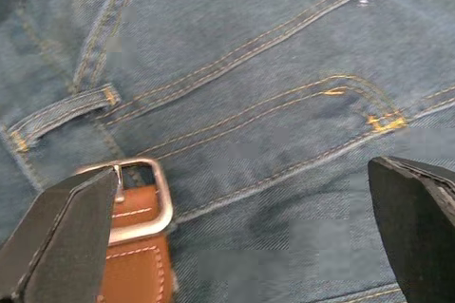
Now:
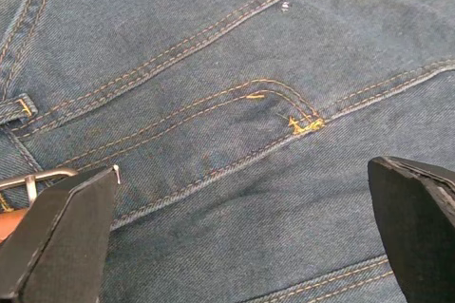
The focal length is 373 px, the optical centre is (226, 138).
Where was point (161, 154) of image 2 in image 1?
[239, 147]
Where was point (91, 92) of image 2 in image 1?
[171, 84]
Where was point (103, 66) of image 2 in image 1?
[182, 59]
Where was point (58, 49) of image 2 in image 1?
[140, 42]
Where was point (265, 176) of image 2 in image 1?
[343, 174]
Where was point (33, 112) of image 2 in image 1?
[117, 101]
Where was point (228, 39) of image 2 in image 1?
[305, 34]
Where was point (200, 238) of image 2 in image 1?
[278, 233]
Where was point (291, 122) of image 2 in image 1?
[371, 119]
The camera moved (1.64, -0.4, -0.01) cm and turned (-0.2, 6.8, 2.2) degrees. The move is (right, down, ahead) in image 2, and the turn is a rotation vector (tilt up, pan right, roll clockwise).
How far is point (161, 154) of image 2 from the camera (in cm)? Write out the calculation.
In image 1: (239, 147)
Lens distortion: small
With the camera's turn undone = (239, 147) rotated by (0.2, -6.8, -2.2) degrees = (195, 146)
Parallax in x = 195 − 161 = 34 px
Pixels from centre = 195 − 226 = -31 px
Depth = (focal length × move right − pixels from centre × move ahead) ÷ parallax = (373 × 1.64 − (-31) × (-0.01)) ÷ 34 = (611.72 − 0.31) ÷ 34 = 611.41 ÷ 34 = 18.0 cm
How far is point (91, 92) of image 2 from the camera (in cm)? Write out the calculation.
In image 1: (171, 84)
Lens distortion: small
With the camera's turn undone = (171, 84) rotated by (0.2, -6.8, -2.2) degrees = (123, 84)
Parallax in x = 123 − 91 = 32 px
Pixels from centre = 123 − 226 = -103 px
Depth = (focal length × move right − pixels from centre × move ahead) ÷ parallax = (373 × 1.64 − (-103) × (-0.01)) ÷ 32 = (611.72 − 1.03) ÷ 32 = 610.69 ÷ 32 = 19.1 cm
